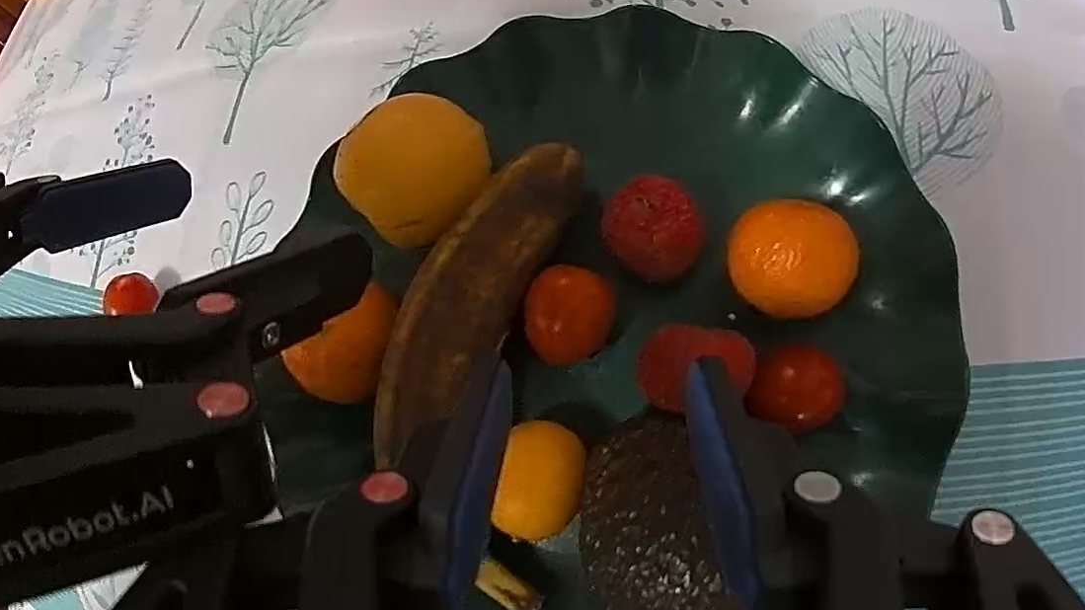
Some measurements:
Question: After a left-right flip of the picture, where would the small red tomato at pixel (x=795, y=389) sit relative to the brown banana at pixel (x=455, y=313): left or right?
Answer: left

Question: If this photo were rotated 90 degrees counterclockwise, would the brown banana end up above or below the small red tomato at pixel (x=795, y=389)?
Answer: below

